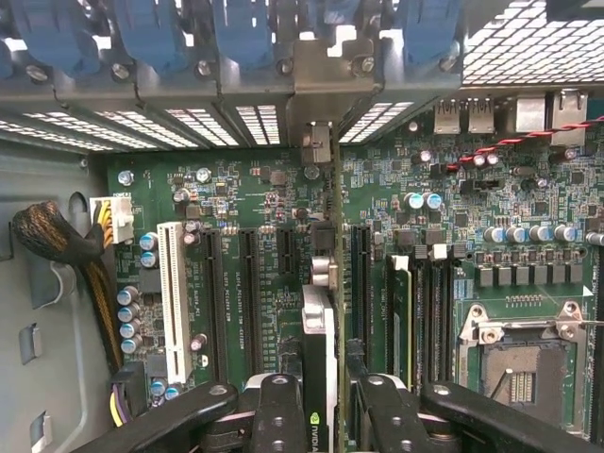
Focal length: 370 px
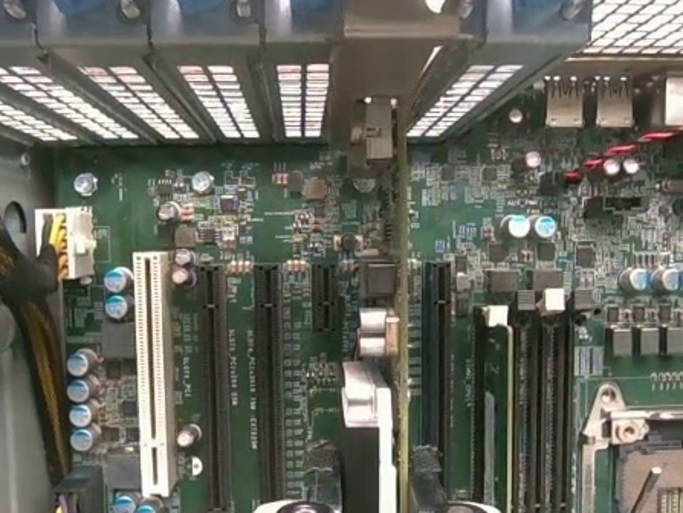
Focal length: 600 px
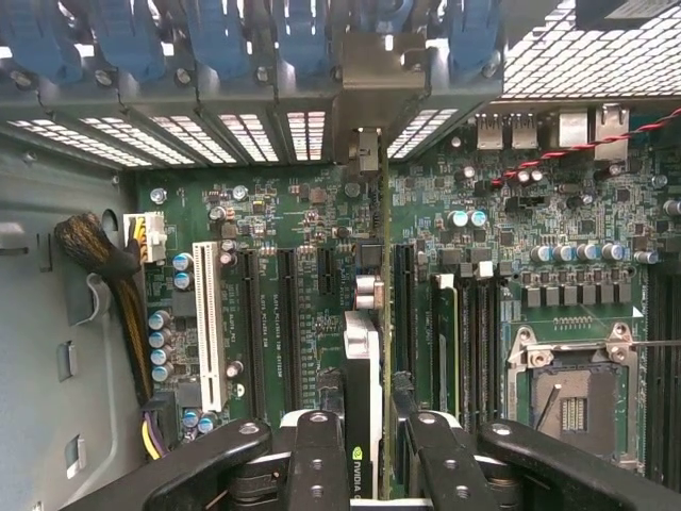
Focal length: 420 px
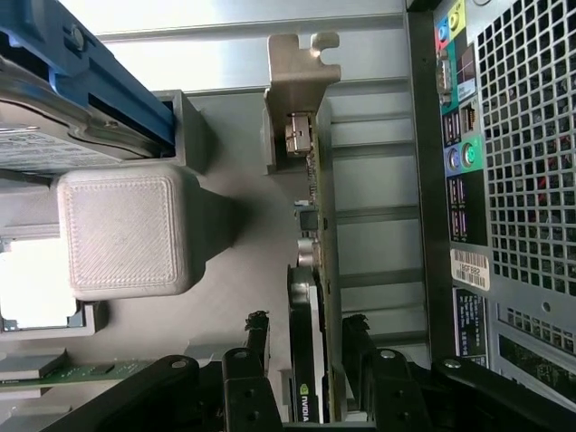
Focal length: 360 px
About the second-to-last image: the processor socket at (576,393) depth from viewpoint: 23 cm
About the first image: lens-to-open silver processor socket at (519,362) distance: 22 cm
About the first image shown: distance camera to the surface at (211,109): 11 cm
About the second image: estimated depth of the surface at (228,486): 22 cm
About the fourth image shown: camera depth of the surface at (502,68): 15 cm
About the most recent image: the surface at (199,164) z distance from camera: 20 cm
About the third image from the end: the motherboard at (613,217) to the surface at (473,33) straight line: 14 cm
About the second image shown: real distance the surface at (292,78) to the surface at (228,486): 15 cm
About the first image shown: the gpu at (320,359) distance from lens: 13 cm
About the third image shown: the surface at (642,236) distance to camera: 23 cm
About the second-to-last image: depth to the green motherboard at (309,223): 22 cm
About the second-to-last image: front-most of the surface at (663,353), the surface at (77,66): the surface at (77,66)
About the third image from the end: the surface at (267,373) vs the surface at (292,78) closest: the surface at (292,78)
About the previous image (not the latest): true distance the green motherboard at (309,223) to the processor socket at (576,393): 18 cm
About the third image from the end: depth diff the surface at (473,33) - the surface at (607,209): -11 cm
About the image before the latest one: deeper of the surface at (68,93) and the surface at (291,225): the surface at (291,225)
